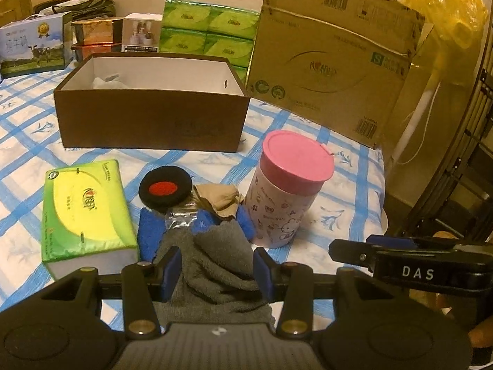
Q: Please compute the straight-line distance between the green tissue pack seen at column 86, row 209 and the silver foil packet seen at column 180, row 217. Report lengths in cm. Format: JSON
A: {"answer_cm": 13.3}
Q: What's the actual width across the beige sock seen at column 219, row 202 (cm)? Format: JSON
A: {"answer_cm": 5.8}
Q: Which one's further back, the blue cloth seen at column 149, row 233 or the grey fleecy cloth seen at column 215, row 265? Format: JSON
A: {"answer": "blue cloth"}
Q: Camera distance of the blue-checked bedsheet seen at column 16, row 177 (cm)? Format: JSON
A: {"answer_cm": 35.4}
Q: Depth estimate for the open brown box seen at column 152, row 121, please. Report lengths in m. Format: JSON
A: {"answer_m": 0.425}
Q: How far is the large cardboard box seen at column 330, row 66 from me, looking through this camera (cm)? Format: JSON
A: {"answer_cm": 55.2}
